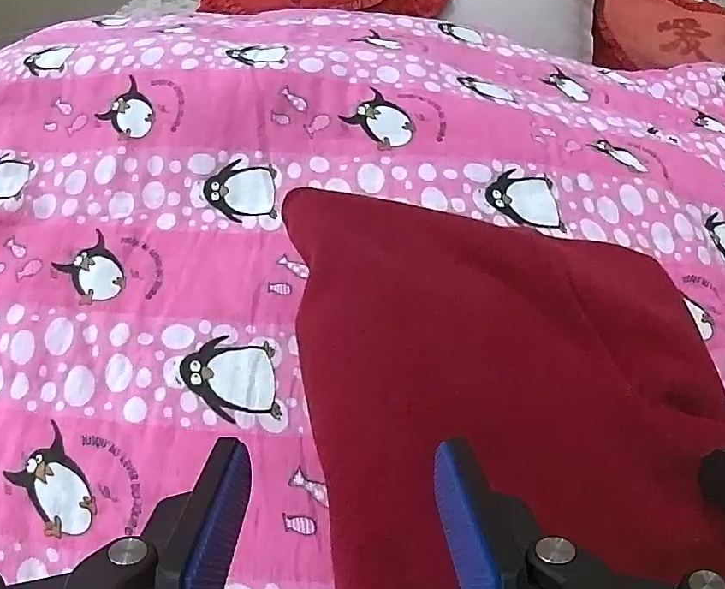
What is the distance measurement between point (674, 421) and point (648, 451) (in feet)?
0.067

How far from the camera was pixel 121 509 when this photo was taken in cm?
20.7

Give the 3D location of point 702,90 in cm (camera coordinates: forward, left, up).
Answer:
(50.9, -41.3, 25.1)

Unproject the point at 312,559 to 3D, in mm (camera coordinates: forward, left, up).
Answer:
(202, 20, -111)

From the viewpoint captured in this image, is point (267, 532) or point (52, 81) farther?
point (52, 81)

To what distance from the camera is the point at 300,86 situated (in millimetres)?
373

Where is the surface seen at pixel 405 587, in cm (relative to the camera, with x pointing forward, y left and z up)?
(15.3, -1.5, -9.5)

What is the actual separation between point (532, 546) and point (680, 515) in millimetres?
121

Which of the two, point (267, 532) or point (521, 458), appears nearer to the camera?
point (521, 458)

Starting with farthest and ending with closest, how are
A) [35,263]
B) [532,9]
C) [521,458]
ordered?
1. [532,9]
2. [35,263]
3. [521,458]

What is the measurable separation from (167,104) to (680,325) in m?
0.361

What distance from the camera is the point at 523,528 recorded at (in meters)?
0.084

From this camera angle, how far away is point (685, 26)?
756 millimetres

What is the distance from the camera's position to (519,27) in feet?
2.460

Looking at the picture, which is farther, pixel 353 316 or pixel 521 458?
pixel 353 316

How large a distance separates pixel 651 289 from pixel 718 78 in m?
0.490

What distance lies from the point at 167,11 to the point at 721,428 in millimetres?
983

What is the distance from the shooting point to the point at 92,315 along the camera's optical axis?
279 millimetres

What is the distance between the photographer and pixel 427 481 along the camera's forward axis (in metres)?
0.172

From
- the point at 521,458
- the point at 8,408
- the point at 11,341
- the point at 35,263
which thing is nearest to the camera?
the point at 521,458

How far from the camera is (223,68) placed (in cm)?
37.1

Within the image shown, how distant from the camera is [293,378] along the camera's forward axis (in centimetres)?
26.4

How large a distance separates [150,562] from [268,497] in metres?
0.155
